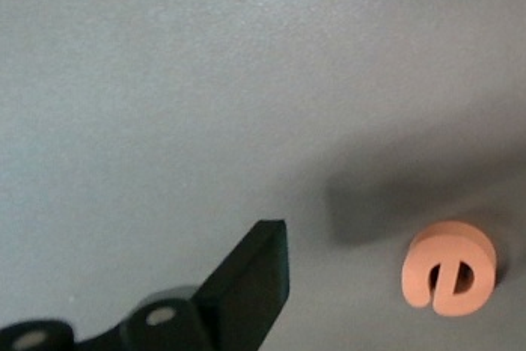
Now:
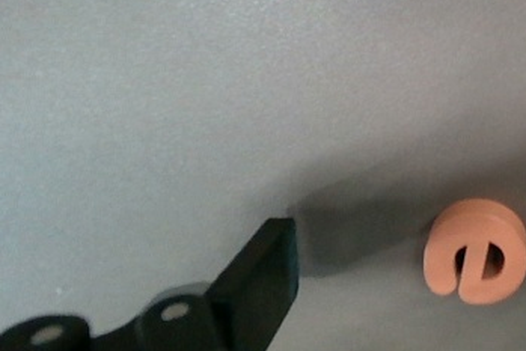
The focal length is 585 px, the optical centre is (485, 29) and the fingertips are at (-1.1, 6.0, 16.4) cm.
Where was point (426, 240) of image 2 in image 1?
[405, 256]
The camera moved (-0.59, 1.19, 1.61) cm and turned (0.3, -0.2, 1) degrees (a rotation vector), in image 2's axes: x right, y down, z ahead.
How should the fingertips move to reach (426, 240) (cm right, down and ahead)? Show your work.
Same point in image 1: (405, 256)
Lens distortion: small
Corrected for the turn = (405, 256) rotated by (-0.3, 0.2, -1) degrees = (411, 261)
Parallax in y = 261 - 240 = 21 px
Pixels from centre = 261 - 29 = 232 px
Depth = (focal length * move down - pixels from centre * move ahead) / parallax = (585 * 1.19 - 232 * 1.61) / 21 = (696.15 - 373.52) / 21 = 322.63 / 21 = 15.4 cm
Right of the camera = (x - centre x) * depth / focal length = (426 - 485) * 15.4 / 585 = -1.6 cm
Down from the camera = (y - centre y) * depth / focal length = (240 - 29) * 15.4 / 585 = 5.6 cm
Offset = (right, down, depth) - fingertips = (-1.6, 5.6, 15.4) - (-1.1, 6.0, 16.4) = (-0.5, -0.4, -1.0) cm
Is that point where the fingertips would close? yes
